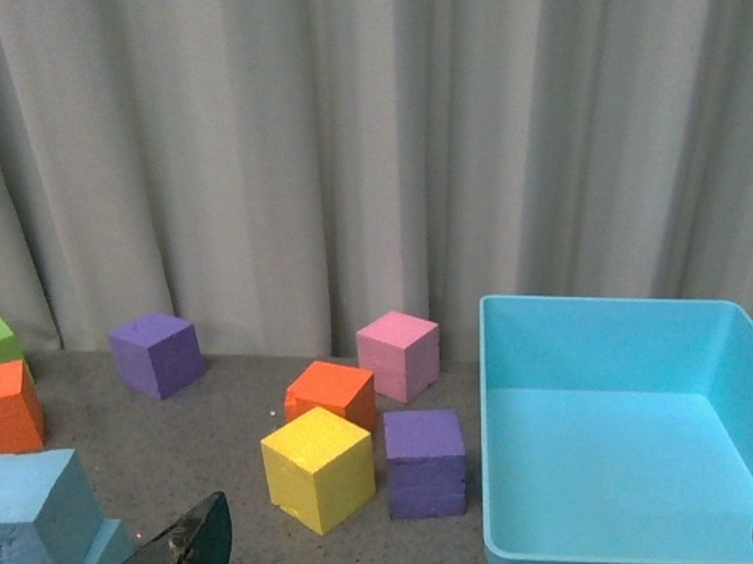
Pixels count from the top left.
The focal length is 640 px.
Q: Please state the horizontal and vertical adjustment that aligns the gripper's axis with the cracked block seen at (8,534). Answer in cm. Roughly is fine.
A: To line the gripper up with the cracked block seen at (8,534) in its own frame, it should move 22 centimetres left and 17 centimetres down.
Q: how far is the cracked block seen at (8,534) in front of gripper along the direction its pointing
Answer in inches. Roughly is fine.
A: 6 inches.
